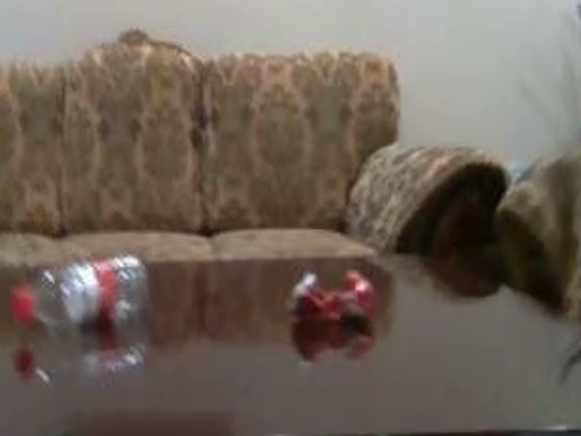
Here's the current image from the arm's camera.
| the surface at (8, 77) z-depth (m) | 2.30 |
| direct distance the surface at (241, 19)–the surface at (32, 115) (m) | 0.97 |
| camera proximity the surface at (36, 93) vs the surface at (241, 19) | surface at (36, 93) |
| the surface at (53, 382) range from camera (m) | 0.69 |
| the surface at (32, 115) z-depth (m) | 2.31 |
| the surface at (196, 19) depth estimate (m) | 2.70 |
